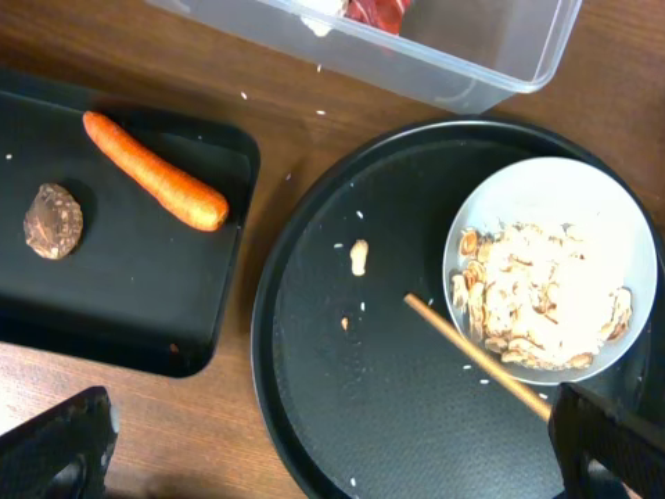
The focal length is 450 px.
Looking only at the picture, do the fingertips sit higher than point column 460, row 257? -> Nope.
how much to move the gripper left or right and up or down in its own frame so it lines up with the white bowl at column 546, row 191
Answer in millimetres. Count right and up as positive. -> 179, -52
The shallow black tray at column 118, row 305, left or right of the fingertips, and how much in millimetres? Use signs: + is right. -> -172
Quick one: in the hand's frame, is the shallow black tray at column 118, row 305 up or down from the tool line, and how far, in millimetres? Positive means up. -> -123
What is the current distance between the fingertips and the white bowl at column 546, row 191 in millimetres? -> 350
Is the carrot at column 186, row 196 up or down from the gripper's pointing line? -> down
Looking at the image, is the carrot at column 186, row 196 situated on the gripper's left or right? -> left
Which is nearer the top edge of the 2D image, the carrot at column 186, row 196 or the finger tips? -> The carrot at column 186, row 196.
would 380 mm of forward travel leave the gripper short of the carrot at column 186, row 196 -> Nope.
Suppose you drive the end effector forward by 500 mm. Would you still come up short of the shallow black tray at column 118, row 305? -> Nope.
